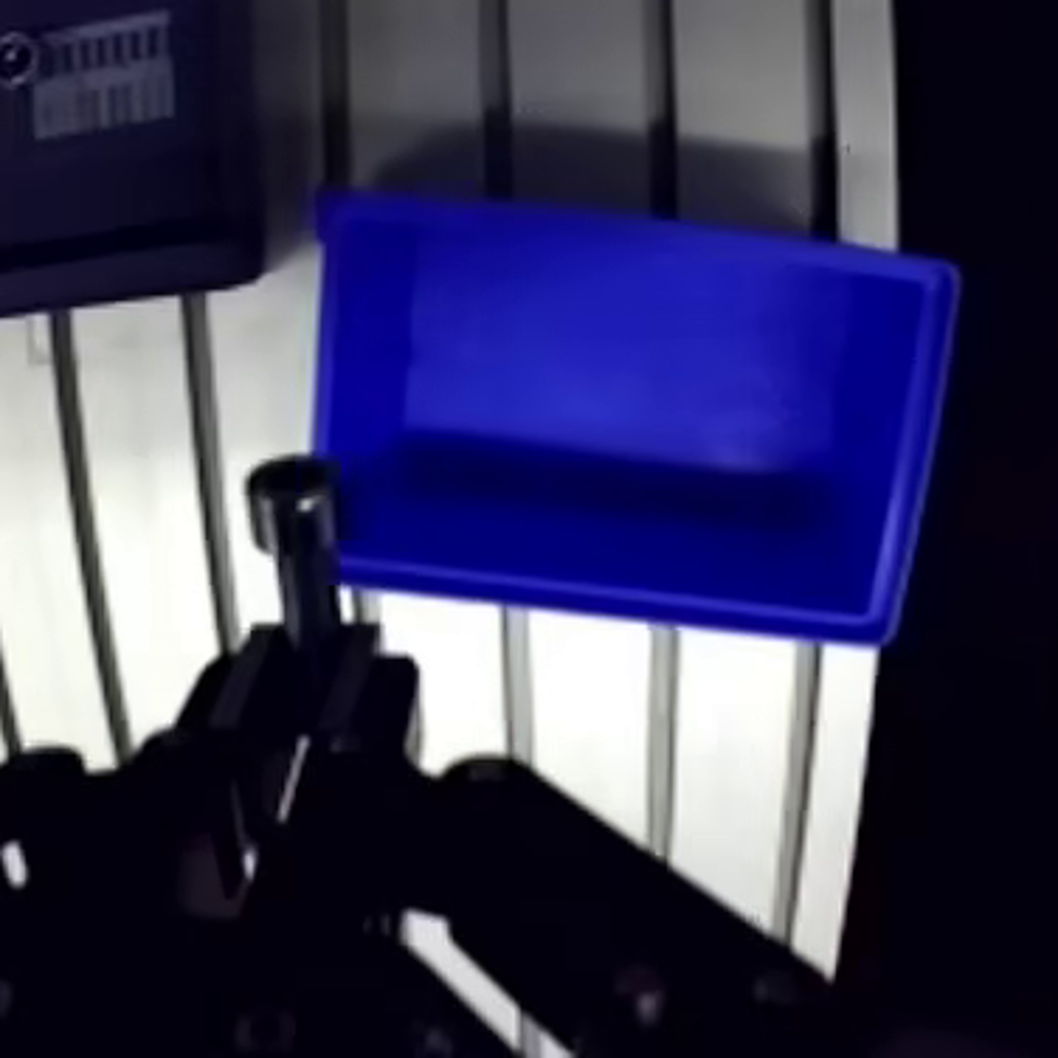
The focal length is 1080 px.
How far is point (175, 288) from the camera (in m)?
0.301
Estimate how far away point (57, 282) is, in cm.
30.4
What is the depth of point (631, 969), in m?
0.098
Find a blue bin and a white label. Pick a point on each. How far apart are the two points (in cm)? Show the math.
Blue bin: pixel (628, 395), depth ≈ 33.4 cm
White label: pixel (102, 85), depth ≈ 30.3 cm
Gap in the image plane ≈ 19.5 cm
Depth gap = 33.4 - 30.3 = 3.1 cm
Distance = √(gap in the image plane² + depth gap²) = √(19.5² + 3.1²) = 19.7 cm
